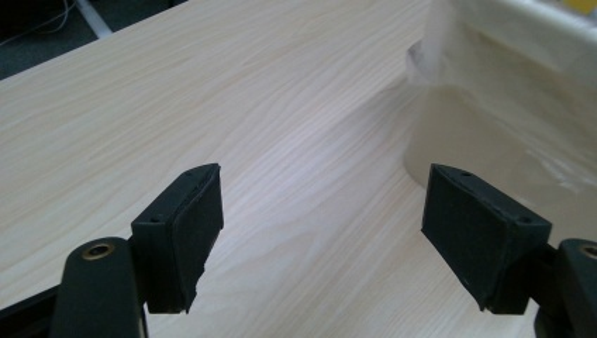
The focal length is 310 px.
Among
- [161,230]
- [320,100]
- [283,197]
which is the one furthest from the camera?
[320,100]

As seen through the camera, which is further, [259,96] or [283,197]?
[259,96]

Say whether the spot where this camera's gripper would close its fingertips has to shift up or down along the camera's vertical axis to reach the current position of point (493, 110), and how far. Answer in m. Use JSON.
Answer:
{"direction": "up", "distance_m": 0.037}

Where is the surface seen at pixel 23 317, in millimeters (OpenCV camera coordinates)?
(-53, 28, 58)

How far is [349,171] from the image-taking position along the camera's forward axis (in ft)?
0.834

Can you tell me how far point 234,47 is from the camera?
355 millimetres

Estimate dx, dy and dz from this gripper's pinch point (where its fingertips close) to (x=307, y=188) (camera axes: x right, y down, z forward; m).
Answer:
(-0.002, 0.008, 0.132)

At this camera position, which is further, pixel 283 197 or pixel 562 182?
pixel 283 197

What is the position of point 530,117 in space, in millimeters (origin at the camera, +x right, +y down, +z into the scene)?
(107, -24, 140)

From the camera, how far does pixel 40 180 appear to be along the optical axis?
0.257 metres

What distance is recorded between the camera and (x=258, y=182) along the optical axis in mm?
250

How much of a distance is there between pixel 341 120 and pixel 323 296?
157 millimetres

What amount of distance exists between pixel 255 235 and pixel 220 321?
6.0cm

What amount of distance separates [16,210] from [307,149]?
0.239 m

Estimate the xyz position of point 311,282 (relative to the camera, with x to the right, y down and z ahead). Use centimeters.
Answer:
(0.9, 7.6, 20.5)

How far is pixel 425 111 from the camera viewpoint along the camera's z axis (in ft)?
0.646

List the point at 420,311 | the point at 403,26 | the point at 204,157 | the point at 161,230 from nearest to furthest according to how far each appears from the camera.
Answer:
1. the point at 161,230
2. the point at 420,311
3. the point at 204,157
4. the point at 403,26

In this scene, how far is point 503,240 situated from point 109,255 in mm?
85

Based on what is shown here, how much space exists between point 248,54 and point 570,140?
0.302 m

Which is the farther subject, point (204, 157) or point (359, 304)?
point (204, 157)

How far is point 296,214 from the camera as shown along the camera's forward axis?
23.3 centimetres

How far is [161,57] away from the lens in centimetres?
34.9

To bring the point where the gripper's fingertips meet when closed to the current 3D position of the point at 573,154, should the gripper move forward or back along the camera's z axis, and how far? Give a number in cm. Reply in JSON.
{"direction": "forward", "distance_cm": 2.0}

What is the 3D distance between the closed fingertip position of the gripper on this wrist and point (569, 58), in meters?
0.105

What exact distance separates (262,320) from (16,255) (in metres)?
0.187

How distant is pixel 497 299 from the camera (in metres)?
0.071

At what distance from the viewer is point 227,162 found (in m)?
0.262
